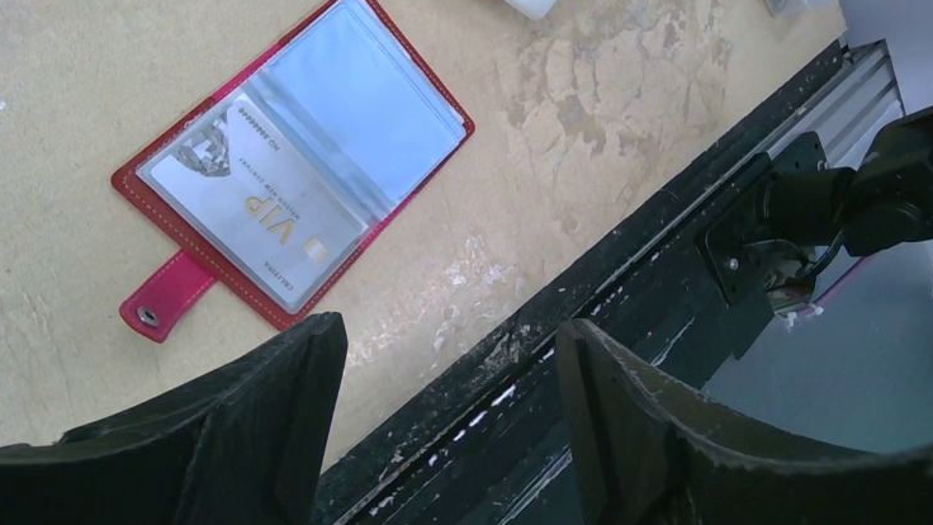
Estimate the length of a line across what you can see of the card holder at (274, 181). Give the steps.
Real size ~ 18.7 cm
Opposite edges: (122, 314), (427, 68)
Size in the image = sqrt((427 - 122)**2 + (314 - 68)**2) = 392 px
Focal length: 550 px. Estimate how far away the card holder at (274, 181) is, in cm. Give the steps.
Depth = focal length * real size / size in the image = 550 * 18.7 / 392 = 26.2 cm
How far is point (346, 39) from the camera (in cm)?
27.6
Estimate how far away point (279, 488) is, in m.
0.100
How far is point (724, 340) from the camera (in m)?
0.440
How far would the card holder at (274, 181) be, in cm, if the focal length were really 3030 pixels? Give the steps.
Depth = focal length * real size / size in the image = 3030 * 18.7 / 392 = 144.5 cm
